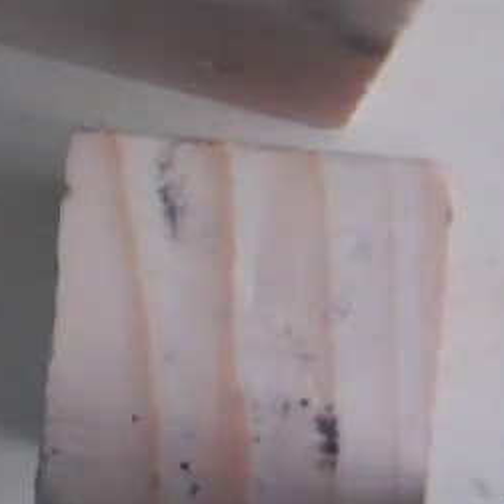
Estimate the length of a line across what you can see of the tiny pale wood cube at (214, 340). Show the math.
Physical size ≈ 4.8 cm
Edges: (57, 326), (437, 362)
Size in the image = sqrt((437 - 57)^2 + (362 - 326)^2) = 382 px
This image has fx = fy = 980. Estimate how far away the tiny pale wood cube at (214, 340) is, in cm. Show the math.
Distance from the camera = focal length * physical size / size in the image = 980 * 4.8 / 382 = 12.3 cm
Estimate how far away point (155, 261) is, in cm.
12.5
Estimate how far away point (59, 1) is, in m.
0.138
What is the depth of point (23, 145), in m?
0.177
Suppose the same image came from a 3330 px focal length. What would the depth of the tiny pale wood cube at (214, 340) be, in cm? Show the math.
Distance from the camera = focal length * physical size / size in the image = 3330 * 4.8 / 382 = 41.8 cm
